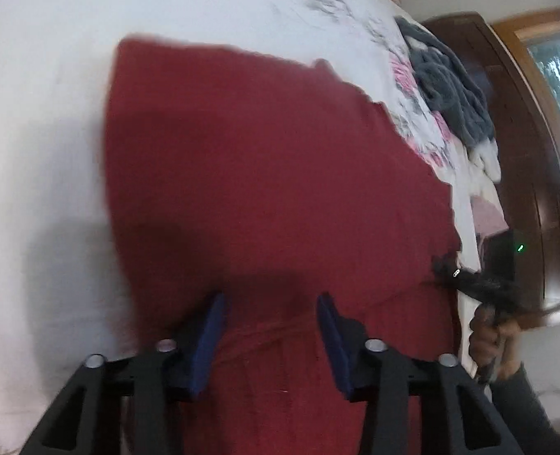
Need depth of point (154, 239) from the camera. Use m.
0.100 meters
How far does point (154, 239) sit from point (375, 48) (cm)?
52.9 centimeters
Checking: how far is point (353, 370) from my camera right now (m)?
0.065 meters
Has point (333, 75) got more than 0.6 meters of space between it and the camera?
No
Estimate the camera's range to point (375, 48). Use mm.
388 millimeters
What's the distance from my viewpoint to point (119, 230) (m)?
0.091 meters
